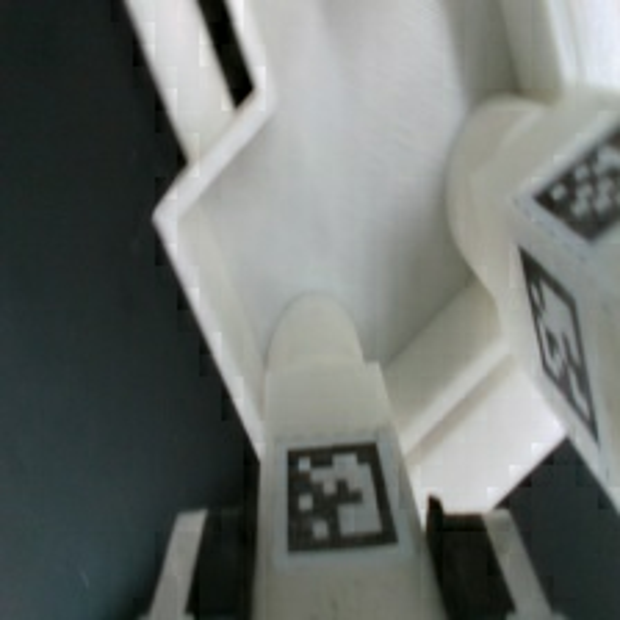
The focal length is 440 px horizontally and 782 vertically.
nearer the camera? the surface at [449, 444] or the surface at [9, 513] Answer: The surface at [449, 444].
what depth is the surface at [62, 352] at Answer: Approx. 0.145 metres.
In terms of distance to the camera, which is greater: the surface at [261, 181] or the surface at [76, 588]? Answer: The surface at [76, 588].
What's the depth to the surface at [499, 433]? Answer: Approx. 0.129 metres.
Can you tell how far the surface at [333, 264] is from the camera? Answer: Approx. 0.145 metres.
